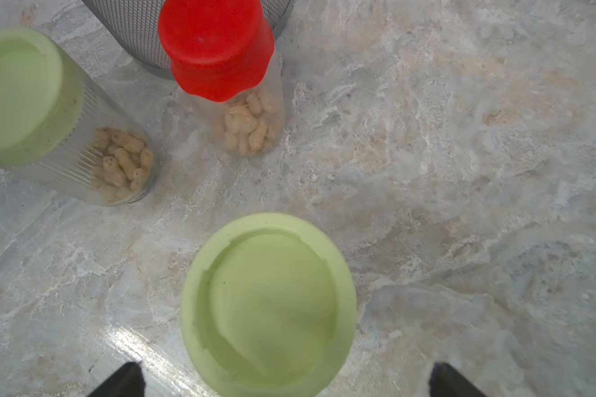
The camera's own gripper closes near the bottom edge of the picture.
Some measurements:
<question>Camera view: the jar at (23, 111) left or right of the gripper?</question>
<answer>left</answer>
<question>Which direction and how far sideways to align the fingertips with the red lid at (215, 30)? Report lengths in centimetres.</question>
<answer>left: 4.7</answer>
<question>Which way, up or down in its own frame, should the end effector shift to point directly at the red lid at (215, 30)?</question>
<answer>up</answer>
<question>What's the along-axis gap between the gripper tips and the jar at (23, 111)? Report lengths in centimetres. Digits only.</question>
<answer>11.9</answer>
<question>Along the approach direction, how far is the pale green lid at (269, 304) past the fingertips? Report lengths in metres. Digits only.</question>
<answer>0.044</answer>
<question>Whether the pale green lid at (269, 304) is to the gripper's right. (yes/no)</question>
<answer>No.</answer>
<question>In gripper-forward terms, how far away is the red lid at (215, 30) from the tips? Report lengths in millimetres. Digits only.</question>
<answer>145</answer>
